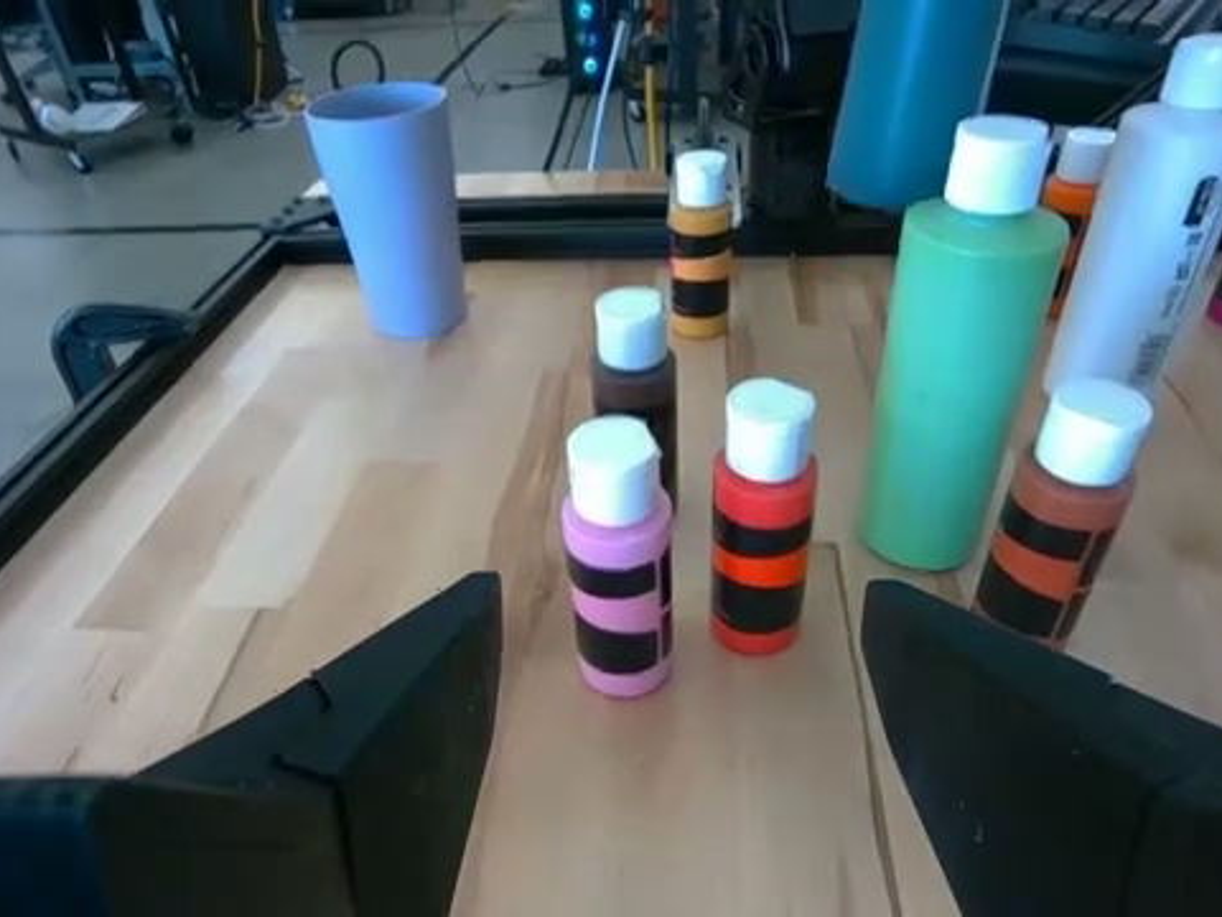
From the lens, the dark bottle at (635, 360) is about 0.307 m away.
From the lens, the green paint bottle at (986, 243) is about 0.254 m away.
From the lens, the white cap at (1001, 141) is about 0.245 m away.
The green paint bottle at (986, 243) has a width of 0.049 m.
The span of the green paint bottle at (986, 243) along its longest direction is 0.164 m.
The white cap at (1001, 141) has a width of 0.026 m.
